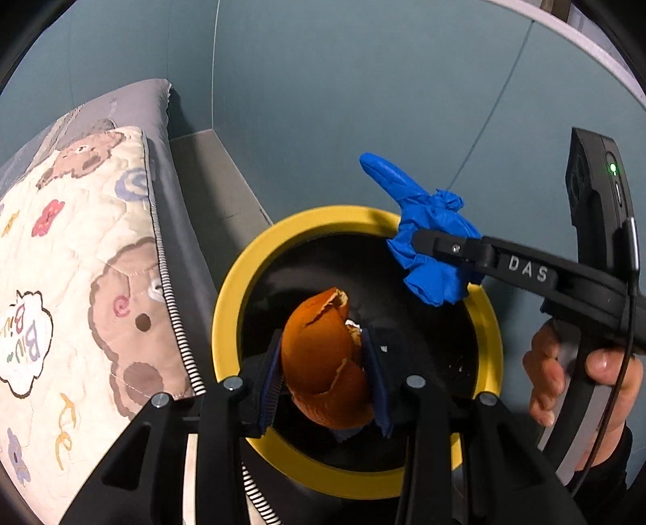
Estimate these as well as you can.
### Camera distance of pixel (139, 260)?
approximately 0.210 m

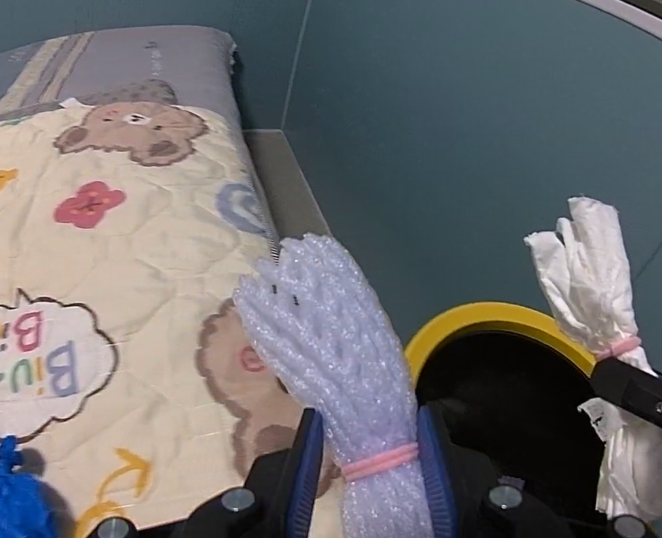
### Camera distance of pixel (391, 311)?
approximately 0.961 m

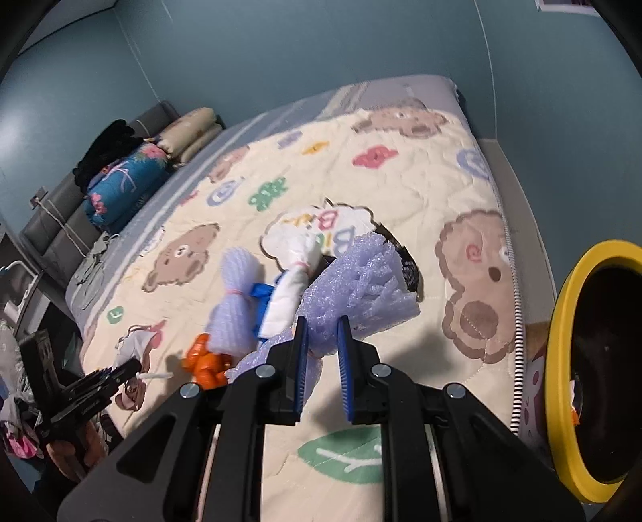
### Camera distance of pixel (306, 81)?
approximately 1.364 m

